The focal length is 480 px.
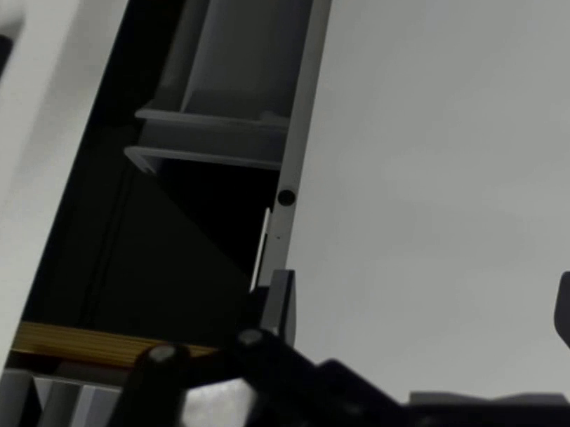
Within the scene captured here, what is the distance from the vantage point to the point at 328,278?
0.36m

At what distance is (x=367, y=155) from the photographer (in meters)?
0.39

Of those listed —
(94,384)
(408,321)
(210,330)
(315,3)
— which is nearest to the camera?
(408,321)

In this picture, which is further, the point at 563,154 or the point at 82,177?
the point at 82,177

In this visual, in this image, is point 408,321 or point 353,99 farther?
point 353,99

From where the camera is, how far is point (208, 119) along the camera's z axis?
0.48m

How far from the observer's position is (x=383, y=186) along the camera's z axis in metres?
0.38

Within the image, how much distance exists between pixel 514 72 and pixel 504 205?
0.406ft

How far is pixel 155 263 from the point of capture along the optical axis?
3.600ft

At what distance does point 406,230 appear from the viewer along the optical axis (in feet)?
1.20

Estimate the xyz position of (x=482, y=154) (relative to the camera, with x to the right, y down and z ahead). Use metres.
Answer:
(0.160, -0.048, 0.378)

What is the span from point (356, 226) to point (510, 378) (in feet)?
0.51

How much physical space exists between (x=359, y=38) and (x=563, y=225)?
237 millimetres

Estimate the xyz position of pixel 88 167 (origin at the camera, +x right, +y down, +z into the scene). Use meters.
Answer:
(-0.461, -0.107, 1.188)

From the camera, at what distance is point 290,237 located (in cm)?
37.8

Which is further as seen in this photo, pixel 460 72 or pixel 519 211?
pixel 460 72

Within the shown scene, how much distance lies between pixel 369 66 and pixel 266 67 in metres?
0.12

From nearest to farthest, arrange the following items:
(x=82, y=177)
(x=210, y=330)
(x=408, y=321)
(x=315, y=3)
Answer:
(x=408, y=321)
(x=315, y=3)
(x=210, y=330)
(x=82, y=177)

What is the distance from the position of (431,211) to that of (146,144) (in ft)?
0.94

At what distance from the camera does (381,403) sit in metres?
0.09

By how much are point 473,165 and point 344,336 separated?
171mm

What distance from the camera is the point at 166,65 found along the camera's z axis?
0.52 metres

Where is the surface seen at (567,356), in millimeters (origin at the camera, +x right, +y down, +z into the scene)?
(198, 100, 317)
